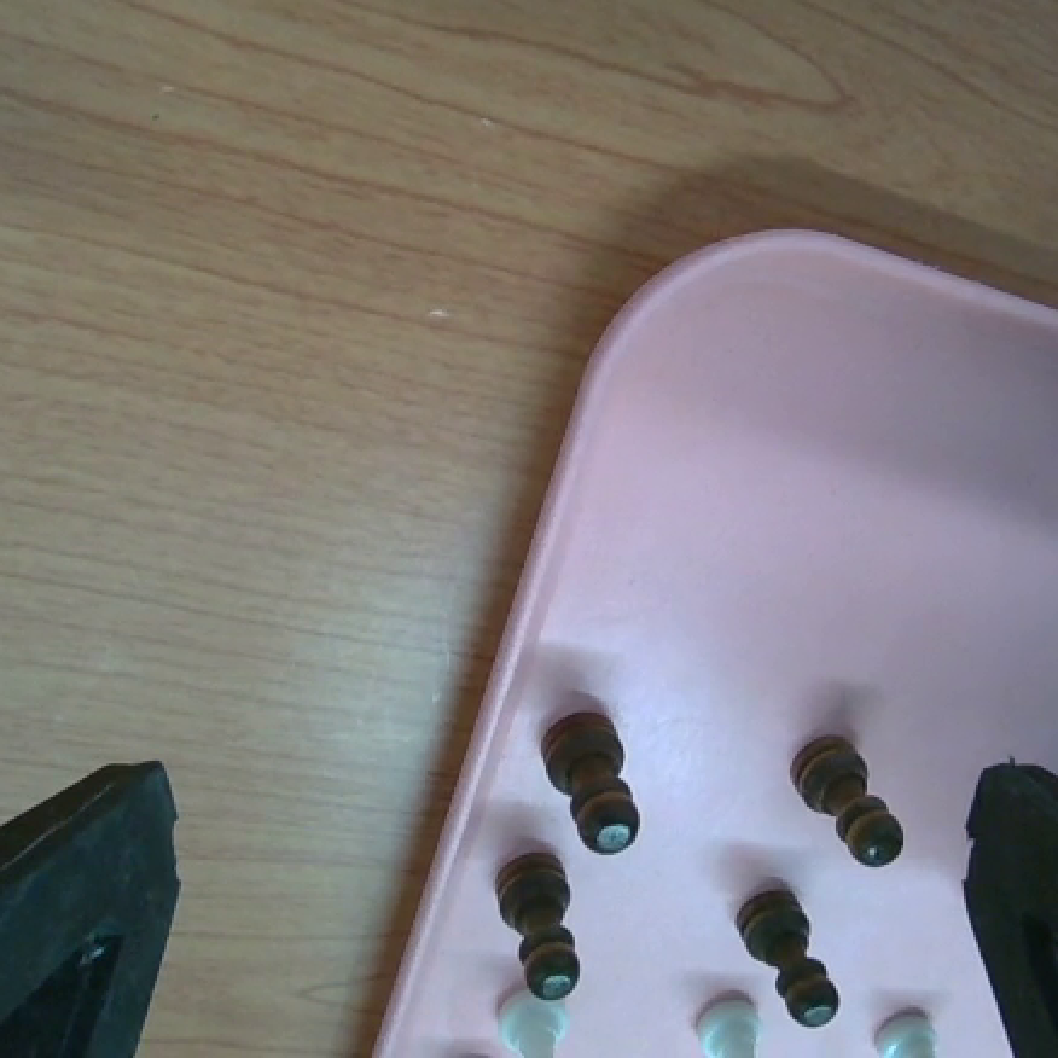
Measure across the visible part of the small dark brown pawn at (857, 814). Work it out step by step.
Real size ≈ 2.7 cm
Edge pixels: (811, 745), (887, 860)
Size in the image = √((887 − 811)² + (860 − 745)²) = 138 px
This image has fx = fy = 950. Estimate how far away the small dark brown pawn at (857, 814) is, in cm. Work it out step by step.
Distance from the camera = focal length × real size ÷ size in the image = 950 × 2.7 ÷ 138 = 18.6 cm
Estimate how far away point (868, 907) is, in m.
0.225
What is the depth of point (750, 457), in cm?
17.7
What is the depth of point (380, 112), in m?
0.146
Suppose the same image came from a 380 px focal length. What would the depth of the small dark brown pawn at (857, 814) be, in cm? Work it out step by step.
Distance from the camera = focal length × real size ÷ size in the image = 380 × 2.7 ÷ 138 = 7.4 cm
